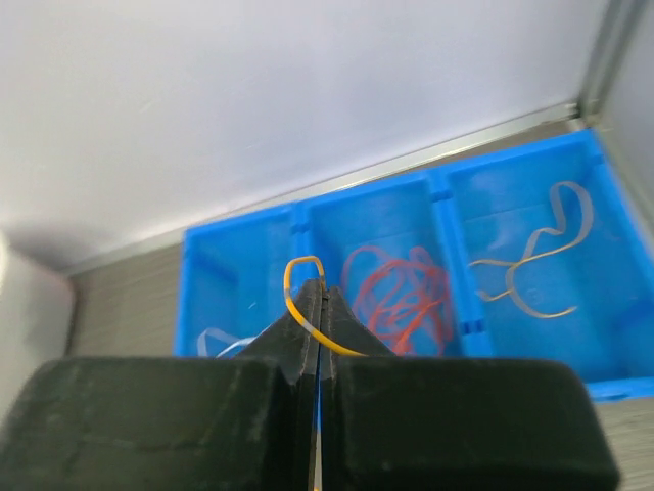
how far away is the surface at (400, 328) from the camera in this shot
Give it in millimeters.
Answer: Approx. 468 mm
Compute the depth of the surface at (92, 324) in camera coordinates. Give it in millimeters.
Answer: Approx. 620 mm
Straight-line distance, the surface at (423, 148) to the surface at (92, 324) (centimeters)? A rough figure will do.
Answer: Approx. 57 cm
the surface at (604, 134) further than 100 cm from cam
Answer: No
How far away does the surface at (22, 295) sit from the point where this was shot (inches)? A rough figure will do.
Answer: Approx. 21 in
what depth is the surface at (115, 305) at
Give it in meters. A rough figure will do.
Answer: Approx. 0.62 m
